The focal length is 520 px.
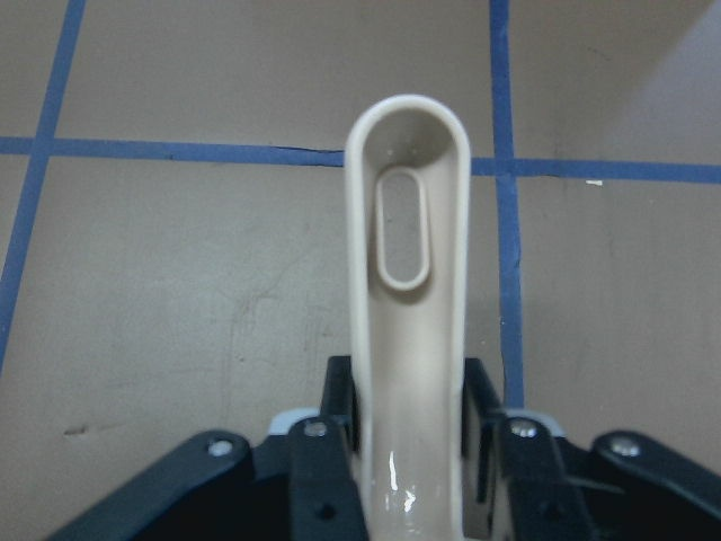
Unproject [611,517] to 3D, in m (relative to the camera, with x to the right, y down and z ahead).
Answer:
(0.049, 0.049, 0.103)

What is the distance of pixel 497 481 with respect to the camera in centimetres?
10.0

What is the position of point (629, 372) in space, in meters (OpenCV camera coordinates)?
(0.121, 0.048, 0.240)

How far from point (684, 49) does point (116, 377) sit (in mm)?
348

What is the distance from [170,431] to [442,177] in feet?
0.557

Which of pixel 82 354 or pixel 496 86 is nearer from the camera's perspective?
pixel 82 354

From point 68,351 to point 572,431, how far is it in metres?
0.236

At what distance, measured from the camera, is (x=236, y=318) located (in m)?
0.251

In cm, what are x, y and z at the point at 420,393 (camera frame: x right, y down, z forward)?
(1.7, 3.8, 15.7)

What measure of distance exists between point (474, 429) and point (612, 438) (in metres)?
0.031

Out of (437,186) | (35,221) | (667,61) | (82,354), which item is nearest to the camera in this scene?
(437,186)

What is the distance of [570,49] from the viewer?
29.5 cm

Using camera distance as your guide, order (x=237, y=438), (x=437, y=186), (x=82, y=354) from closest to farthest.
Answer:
(x=237, y=438) < (x=437, y=186) < (x=82, y=354)

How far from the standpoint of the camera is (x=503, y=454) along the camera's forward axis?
0.319ft

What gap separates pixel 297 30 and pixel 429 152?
0.191 meters

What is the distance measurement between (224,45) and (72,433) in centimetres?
21.9

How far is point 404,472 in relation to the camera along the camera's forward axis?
0.516 feet

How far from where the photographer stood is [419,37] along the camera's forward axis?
0.299 meters

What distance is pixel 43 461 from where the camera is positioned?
9.13 inches

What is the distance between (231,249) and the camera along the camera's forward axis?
262 mm

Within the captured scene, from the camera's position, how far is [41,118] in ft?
0.937

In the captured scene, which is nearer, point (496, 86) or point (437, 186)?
point (437, 186)

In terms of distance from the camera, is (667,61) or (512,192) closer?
(512,192)
